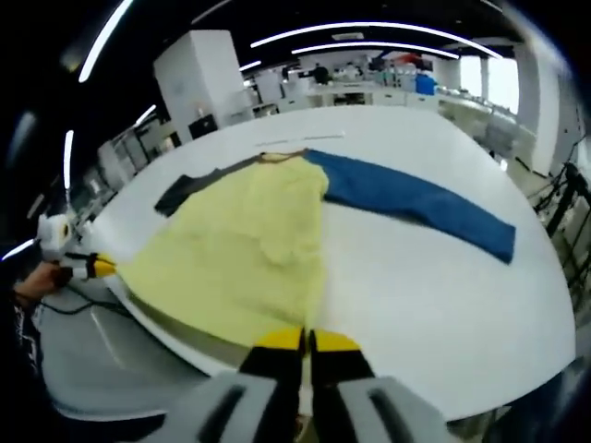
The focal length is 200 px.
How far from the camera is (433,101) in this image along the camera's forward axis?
4.807ft

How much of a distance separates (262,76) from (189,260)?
2.636 meters

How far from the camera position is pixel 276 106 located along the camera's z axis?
6.859 ft

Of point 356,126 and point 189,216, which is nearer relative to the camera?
point 189,216

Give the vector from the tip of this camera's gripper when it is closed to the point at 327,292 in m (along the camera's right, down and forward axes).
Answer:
(0.012, -0.003, 0.052)

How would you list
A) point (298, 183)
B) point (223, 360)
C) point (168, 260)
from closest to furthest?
point (223, 360)
point (168, 260)
point (298, 183)

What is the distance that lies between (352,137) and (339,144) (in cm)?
6.5

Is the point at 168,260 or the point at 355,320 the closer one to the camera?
the point at 355,320

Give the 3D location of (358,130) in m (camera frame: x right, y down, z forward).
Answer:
(0.166, -0.321, 0.499)

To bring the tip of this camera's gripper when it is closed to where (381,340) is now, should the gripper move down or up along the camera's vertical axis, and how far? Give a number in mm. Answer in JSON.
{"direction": "down", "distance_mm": 31}

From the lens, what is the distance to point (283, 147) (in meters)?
0.501

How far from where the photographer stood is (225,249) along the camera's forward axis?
0.772ft

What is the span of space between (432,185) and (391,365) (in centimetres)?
28.0

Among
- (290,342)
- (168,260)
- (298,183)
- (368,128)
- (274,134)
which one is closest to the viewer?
(290,342)

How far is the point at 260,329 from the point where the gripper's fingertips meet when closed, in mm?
55

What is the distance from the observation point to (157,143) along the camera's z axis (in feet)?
11.857

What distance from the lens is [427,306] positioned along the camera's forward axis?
14.3 cm

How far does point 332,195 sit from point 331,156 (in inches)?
5.96

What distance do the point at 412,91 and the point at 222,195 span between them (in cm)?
250.2

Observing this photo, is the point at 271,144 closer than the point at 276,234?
No

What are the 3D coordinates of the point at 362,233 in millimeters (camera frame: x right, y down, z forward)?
(70, -5, 223)

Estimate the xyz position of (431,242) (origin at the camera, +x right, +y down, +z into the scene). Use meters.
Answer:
(0.150, 0.005, 0.191)

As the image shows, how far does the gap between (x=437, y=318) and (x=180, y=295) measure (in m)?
0.270

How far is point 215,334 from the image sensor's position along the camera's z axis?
154mm

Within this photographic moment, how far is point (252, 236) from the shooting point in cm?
24.9

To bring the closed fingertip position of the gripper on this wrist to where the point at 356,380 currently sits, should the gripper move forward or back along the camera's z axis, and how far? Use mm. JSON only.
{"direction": "back", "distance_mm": 70}

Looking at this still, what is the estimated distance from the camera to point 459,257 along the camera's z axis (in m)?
0.167
